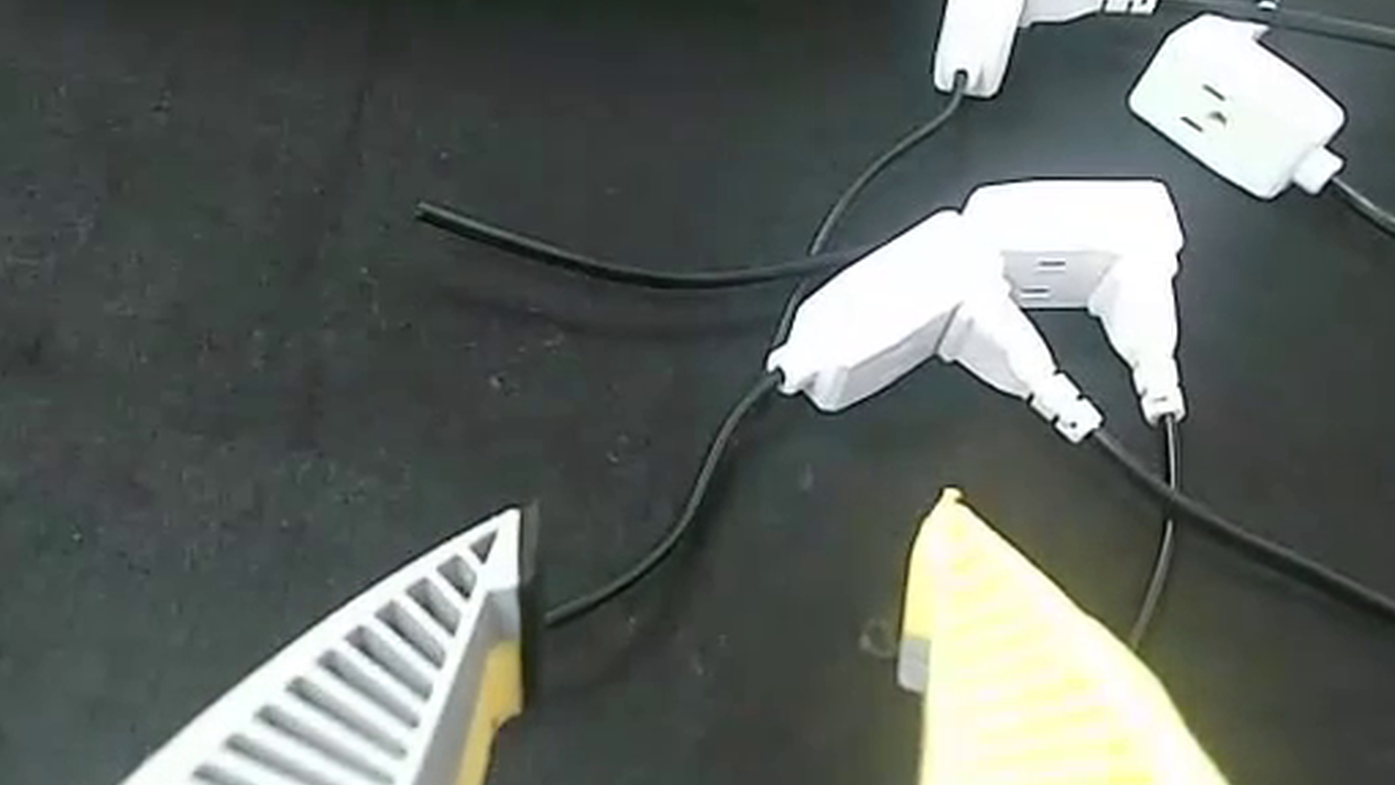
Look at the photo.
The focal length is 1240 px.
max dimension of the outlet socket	56 millimeters.
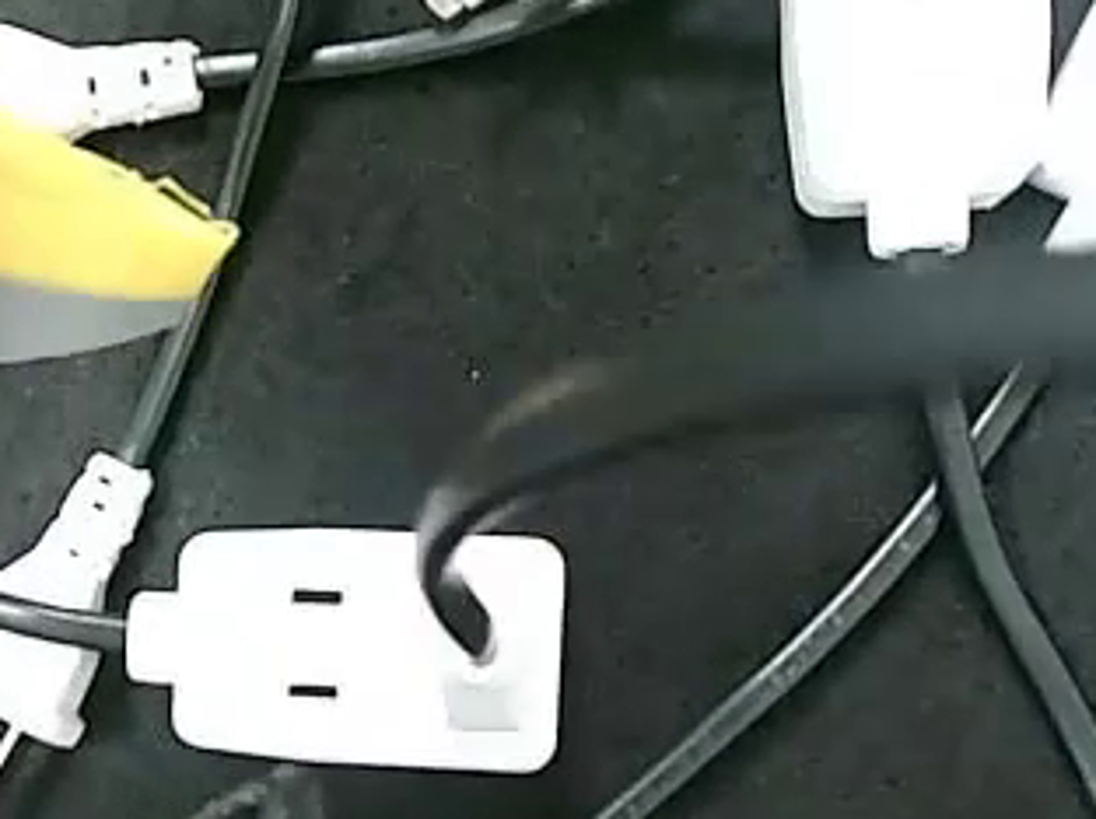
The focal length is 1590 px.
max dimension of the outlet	57 millimeters.
